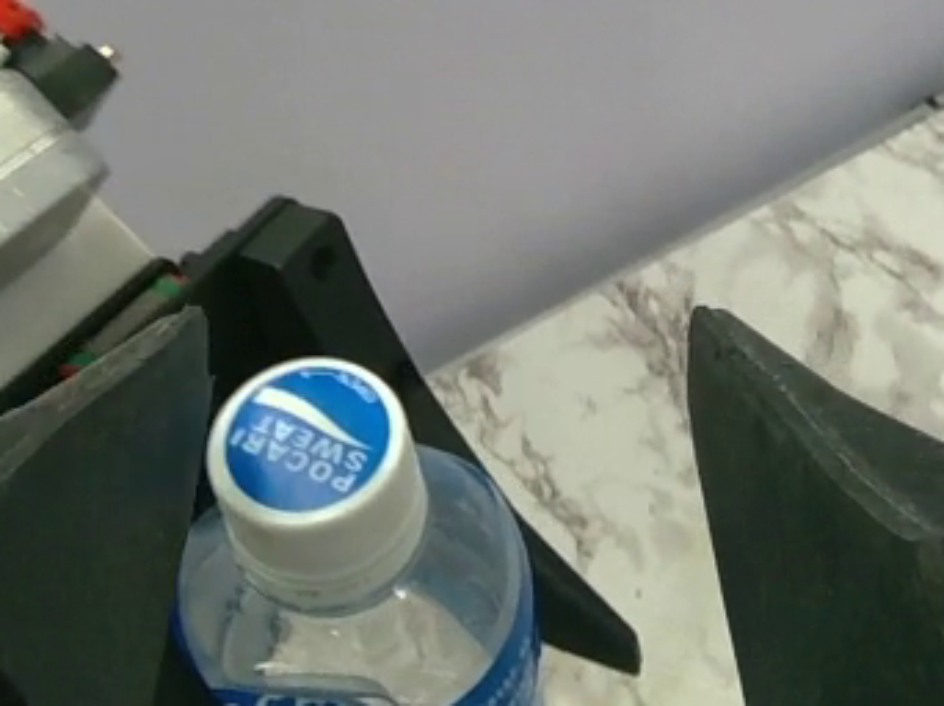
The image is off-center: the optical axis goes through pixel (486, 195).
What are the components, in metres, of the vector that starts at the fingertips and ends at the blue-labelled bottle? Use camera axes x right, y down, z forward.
-0.015, 0.049, 0.026
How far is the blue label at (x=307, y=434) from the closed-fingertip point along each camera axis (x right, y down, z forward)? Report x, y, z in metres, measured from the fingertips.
-0.021, 0.016, 0.011
